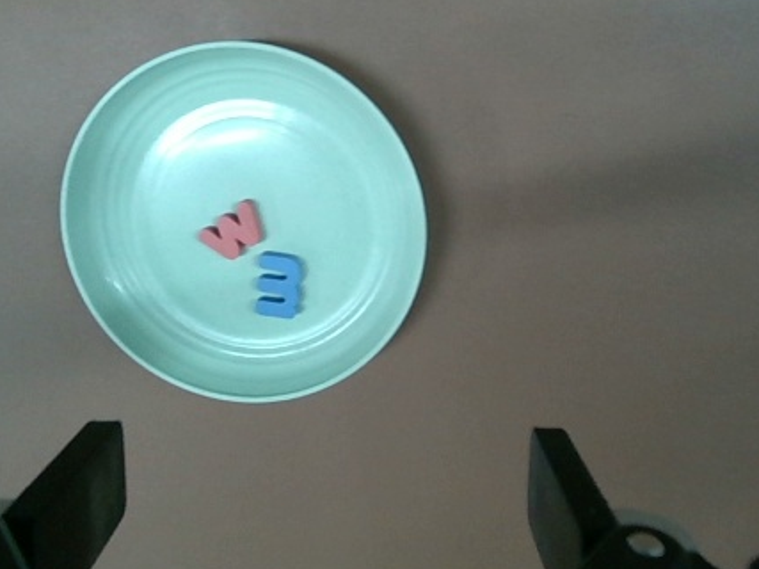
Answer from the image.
### Edge to edge, how wide is the green plate in millimetres? A rough figure will do.
~198 millimetres

### camera to the green plate distance pls
Give it in millimetres. A rough figure will do.
~380 millimetres

